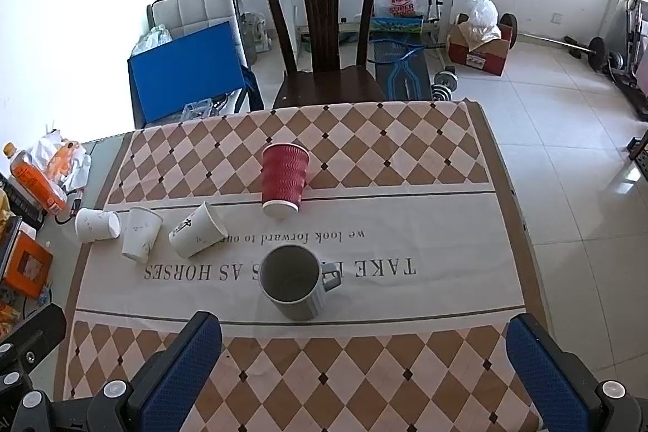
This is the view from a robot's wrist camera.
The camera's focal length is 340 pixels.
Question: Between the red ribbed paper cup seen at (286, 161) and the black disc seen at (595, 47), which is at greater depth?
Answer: My answer is the black disc.

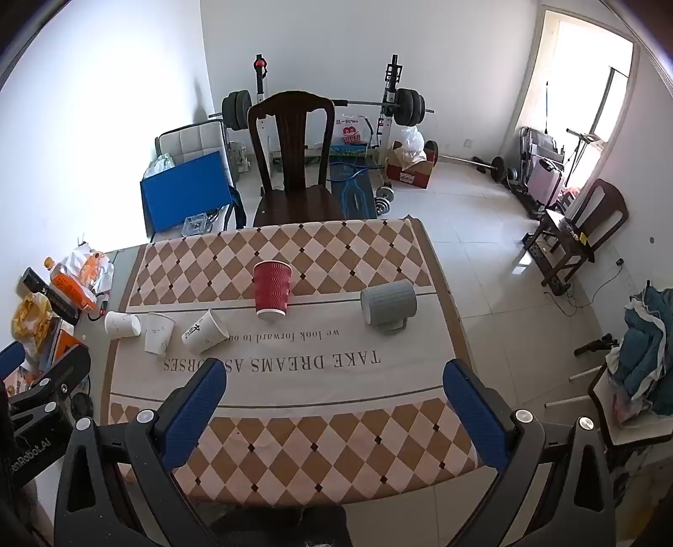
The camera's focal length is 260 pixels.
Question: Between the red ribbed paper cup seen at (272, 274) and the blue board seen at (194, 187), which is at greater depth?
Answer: My answer is the blue board.

